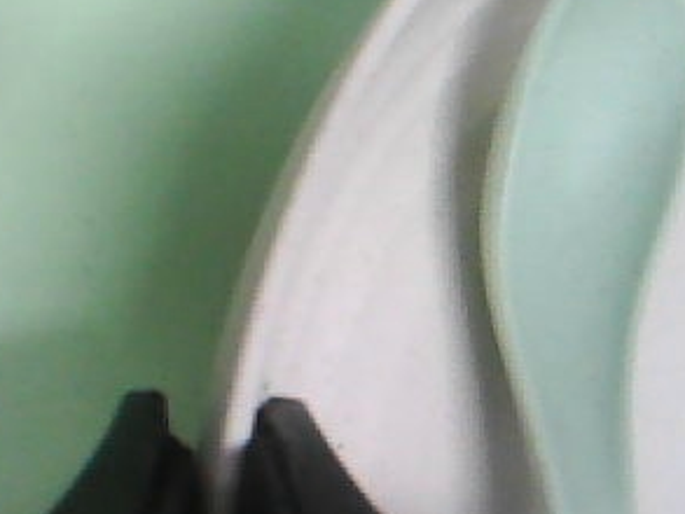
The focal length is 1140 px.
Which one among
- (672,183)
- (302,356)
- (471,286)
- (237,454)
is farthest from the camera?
(672,183)

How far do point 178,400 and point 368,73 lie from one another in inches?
2.20

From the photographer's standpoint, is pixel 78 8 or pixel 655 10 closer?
pixel 78 8

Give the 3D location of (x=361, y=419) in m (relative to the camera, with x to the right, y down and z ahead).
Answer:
(0.002, 0.022, 0.161)

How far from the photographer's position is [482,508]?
0.575ft

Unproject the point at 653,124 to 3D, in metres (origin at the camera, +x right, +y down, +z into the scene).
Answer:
(0.051, -0.022, 0.194)

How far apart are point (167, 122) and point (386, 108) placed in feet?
0.10

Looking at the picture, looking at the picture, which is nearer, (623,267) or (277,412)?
(277,412)

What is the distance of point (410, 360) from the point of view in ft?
0.55

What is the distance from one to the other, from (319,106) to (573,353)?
0.07m

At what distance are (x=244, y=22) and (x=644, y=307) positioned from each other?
0.266 ft

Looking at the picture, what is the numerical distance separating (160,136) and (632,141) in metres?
0.08

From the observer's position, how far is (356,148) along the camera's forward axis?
15.8 centimetres

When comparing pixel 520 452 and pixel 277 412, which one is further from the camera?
pixel 520 452

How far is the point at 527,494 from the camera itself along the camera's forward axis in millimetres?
181

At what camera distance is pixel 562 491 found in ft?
0.59

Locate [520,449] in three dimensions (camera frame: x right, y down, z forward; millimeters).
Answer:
(27, 29, 181)

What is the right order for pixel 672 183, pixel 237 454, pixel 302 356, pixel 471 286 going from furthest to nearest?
pixel 672 183 > pixel 471 286 > pixel 302 356 > pixel 237 454

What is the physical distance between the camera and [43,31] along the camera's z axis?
152 millimetres

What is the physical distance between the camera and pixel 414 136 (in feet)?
0.55

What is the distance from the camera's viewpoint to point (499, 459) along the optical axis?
0.584 feet

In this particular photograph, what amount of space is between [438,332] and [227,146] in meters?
0.04

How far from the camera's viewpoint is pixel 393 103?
16.3 centimetres
